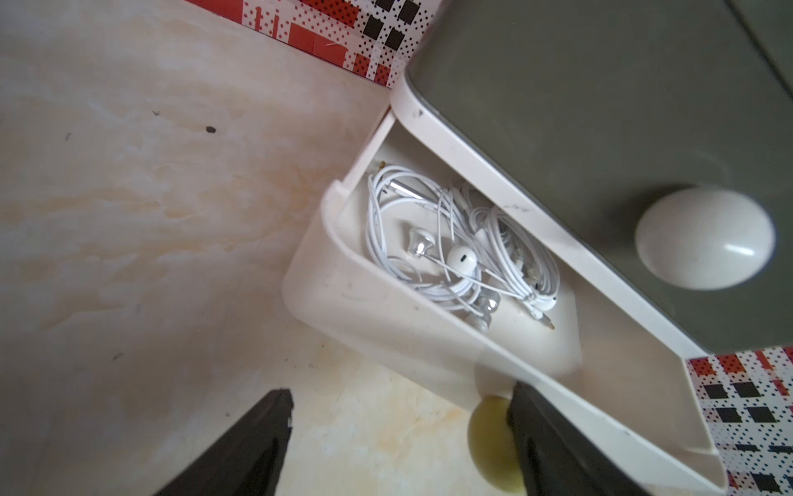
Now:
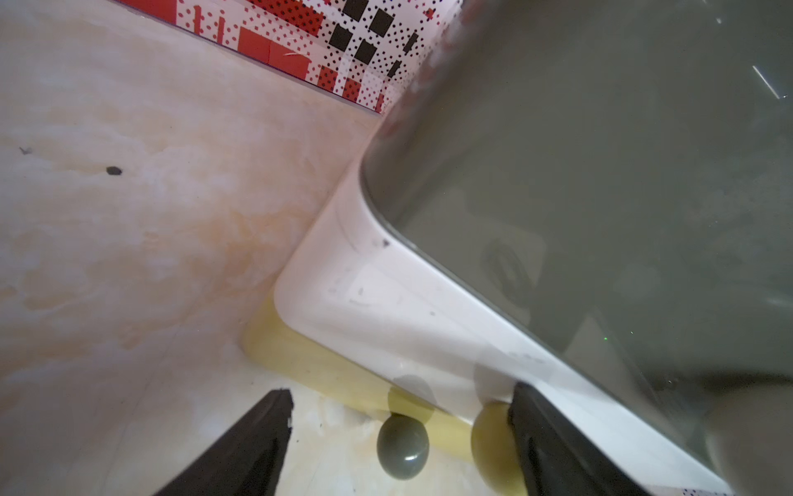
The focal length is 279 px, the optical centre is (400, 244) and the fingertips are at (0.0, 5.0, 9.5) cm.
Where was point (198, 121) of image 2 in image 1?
[264, 96]
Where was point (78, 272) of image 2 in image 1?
[194, 197]
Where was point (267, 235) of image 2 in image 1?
[318, 184]
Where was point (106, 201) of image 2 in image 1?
[207, 150]
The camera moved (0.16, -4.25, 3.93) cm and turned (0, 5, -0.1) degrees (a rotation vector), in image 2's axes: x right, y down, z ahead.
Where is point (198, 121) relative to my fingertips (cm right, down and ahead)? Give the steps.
In image 1: (264, 96)
Lens distortion: small
Without the rotation = (264, 96) rotated by (0, -5, 0.1) degrees = (233, 89)
Shift in x = 233 - 198 = 35 px
Pixels from centre = 233 - 400 = -167 px
Depth = (focal length * move right - pixels from centre * move ahead) / shift = (279 * 0.16 - (-167) * 3.93) / 35 = (44.64 - (-656.31)) / 35 = 700.95 / 35 = 20.0 cm
Right of the camera ~ -14.5 cm
Down from the camera ~ -8.3 cm
Offset = (right, down, depth) - fingertips = (-14.5, -8.3, 20.0) - (0.0, 5.0, 9.5) = (-14.5, -13.3, 10.5) cm
Would closing now pinch that exact spot? no
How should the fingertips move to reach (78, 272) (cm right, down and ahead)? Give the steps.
In image 1: (194, 197)
Lens distortion: small
Without the rotation = (194, 197) rotated by (0, -5, 0.1) degrees = (154, 193)
Shift in y = 193 - 272 = -79 px
Pixels from centre = 193 - 244 = -51 px
Depth = (focal length * move down - pixels from centre * move ahead) / shift = (279 * (-4.25) - (-51) * 3.93) / (-79) = (-1185.75 - (-200.43)) / (-79) = -985.32 / (-79) = 12.5 cm
Right of the camera = (x - centre x) * depth / focal length = (78 - 400) * 12.5 / 279 = -14.4 cm
Down from the camera = (y - centre y) * depth / focal length = (272 - 244) * 12.5 / 279 = 1.3 cm
Offset = (right, down, depth) - fingertips = (-14.4, 1.3, 12.5) - (0.0, 5.0, 9.5) = (-14.4, -3.7, 3.0) cm
Would closing now pinch that exact spot? no
